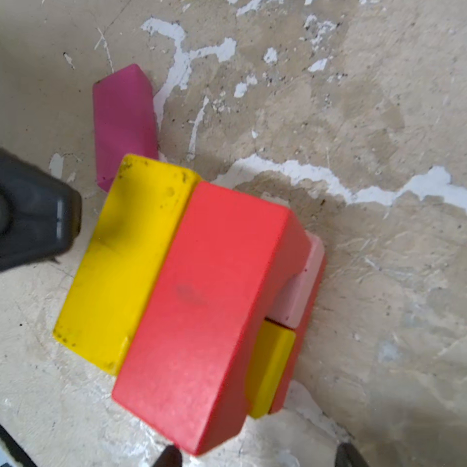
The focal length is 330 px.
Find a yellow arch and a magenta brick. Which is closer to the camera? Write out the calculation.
Yellow arch: at (122, 267), depth ~ 9.4 cm
Magenta brick: at (125, 120), depth ~ 16.9 cm
Depths: 9.4 < 16.9
Closer to the camera: yellow arch
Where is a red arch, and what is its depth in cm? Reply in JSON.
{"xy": [208, 309], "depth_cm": 8.3}
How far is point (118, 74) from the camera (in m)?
0.178
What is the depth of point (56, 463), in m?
0.158
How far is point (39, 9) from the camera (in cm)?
24.1
